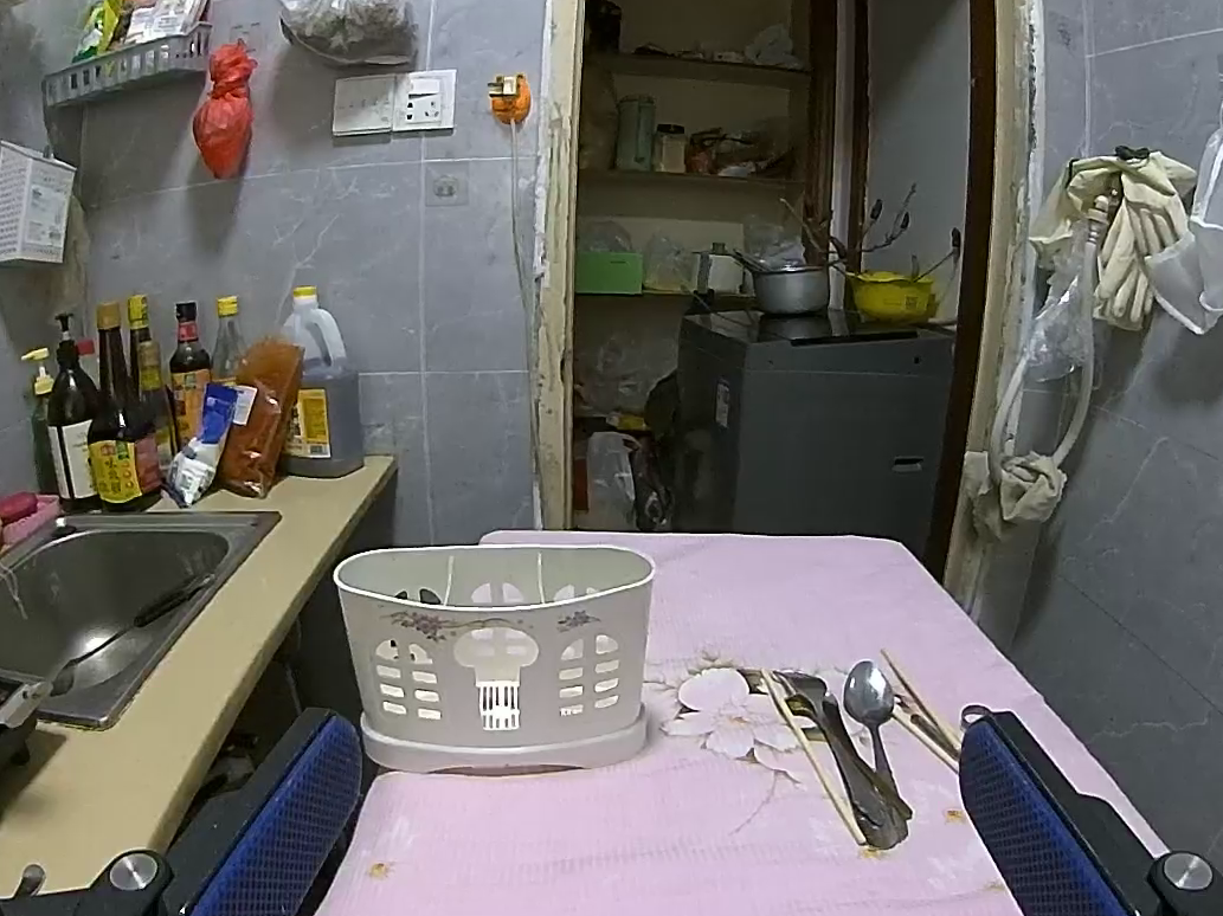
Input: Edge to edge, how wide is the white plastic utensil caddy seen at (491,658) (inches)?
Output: 6.8 inches
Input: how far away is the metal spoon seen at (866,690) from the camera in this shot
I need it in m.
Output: 0.491 metres
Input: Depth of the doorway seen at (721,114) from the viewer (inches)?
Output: 81.5 inches
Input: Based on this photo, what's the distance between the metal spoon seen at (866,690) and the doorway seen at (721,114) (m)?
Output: 2.096 metres
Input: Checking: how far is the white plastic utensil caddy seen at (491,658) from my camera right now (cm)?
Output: 39.0 centimetres
